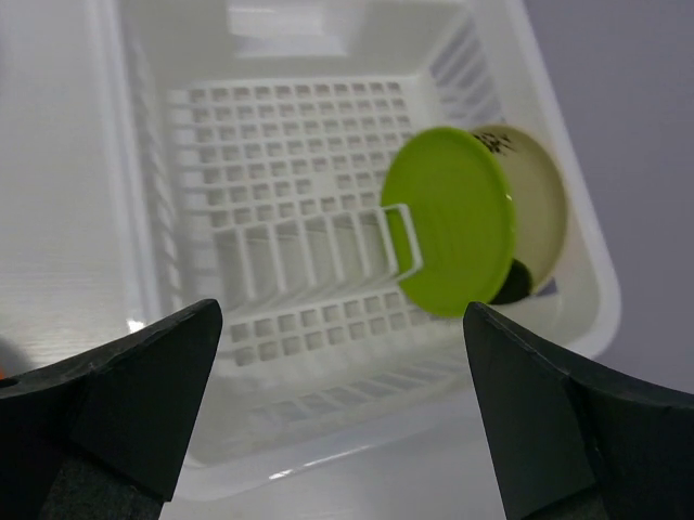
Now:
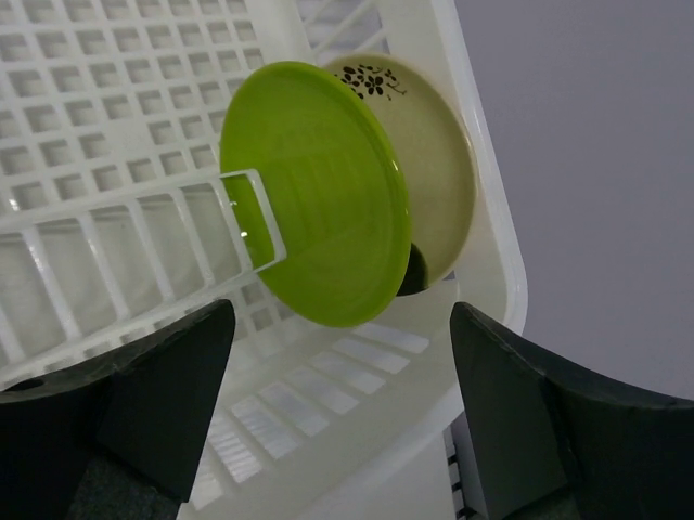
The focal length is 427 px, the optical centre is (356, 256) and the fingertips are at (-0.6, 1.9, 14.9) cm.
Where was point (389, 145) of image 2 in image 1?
[506, 182]
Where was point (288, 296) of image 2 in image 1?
[423, 296]
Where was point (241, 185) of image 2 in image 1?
[393, 217]
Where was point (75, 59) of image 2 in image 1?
[300, 136]
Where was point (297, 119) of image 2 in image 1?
[439, 166]
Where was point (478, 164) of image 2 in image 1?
[572, 197]
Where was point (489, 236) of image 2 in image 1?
[584, 253]
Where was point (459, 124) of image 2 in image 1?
[557, 170]
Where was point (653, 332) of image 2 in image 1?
out of view
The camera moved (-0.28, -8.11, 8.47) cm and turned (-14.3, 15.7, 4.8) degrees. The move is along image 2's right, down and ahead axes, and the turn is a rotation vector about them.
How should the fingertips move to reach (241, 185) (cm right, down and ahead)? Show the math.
Match in image 1: (393, 217)
Lens distortion: small
Corrected for the turn = (393, 217) rotated by (14.3, -15.7, -4.8) degrees = (265, 104)
Shift in y = 104 - 185 = -81 px
Pixels from centre = 104 - 256 = -152 px
Depth = (focal length · move down - pixels from centre · move ahead) / shift = (427 · (-8.11) - (-152) · 8.47) / (-81) = (-3462.97 - (-1287.44)) / (-81) = -2175.53 / (-81) = 26.9 cm
Right of the camera = (x - centre x) · depth / focal length = (241 - 356) · 26.9 / 427 = -7.2 cm
Down from the camera = (y - centre y) · depth / focal length = (185 - 256) · 26.9 / 427 = -4.5 cm
From the fingertips = (right, down, depth) - fingertips = (-7.2, -4.5, 26.9) - (-0.6, 1.9, 14.9) = (-6.6, -6.4, 12.0) cm
Between the fingers? no
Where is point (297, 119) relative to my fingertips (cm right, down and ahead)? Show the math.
Match in image 1: (439, 166)
Lens distortion: small
Corrected for the turn = (439, 166) rotated by (14.3, -15.7, -4.8) degrees = (309, 45)
Shift in y = 45 - 119 = -74 px
Pixels from centre = 45 - 256 = -211 px
Depth = (focal length · move down - pixels from centre · move ahead) / shift = (427 · (-8.11) - (-211) · 8.47) / (-74) = (-3462.97 - (-1787.17)) / (-74) = -1675.8 / (-74) = 22.6 cm
Right of the camera = (x - centre x) · depth / focal length = (297 - 356) · 22.6 / 427 = -3.1 cm
Down from the camera = (y - centre y) · depth / focal length = (119 - 256) · 22.6 / 427 = -7.3 cm
From the fingertips = (right, down, depth) - fingertips = (-3.1, -7.3, 22.6) - (-0.6, 1.9, 14.9) = (-2.5, -9.2, 7.7) cm
Between the fingers? no
